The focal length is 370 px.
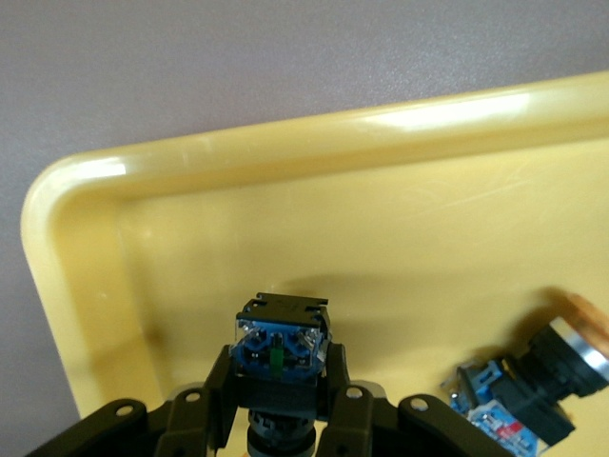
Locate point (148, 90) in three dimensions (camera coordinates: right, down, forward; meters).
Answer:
(-0.069, -0.061, 0.159)

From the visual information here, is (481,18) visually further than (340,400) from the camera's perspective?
Yes

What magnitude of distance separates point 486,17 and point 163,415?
0.600 ft

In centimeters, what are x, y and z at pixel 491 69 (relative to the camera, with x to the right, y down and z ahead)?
(7.4, -6.4, 14.6)

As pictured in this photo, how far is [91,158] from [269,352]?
0.101 m

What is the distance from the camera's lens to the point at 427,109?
0.424 feet

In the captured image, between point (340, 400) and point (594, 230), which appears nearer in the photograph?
point (340, 400)

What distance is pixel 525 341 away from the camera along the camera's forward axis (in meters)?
0.174

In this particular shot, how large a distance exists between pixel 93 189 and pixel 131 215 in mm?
29

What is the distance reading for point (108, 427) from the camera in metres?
0.100

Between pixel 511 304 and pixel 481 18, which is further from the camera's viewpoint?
pixel 511 304

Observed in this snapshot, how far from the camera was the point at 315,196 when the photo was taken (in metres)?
0.165

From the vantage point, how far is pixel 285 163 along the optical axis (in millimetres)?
143

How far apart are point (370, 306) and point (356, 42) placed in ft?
0.380

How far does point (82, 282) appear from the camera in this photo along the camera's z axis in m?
0.164

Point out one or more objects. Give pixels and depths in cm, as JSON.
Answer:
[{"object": "orange-yellow cap", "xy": [589, 324], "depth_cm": 14.8}, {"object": "dark-bodied switch", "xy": [282, 345], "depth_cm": 13.6}]

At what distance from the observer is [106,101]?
6.38 inches

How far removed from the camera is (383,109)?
13.0 cm
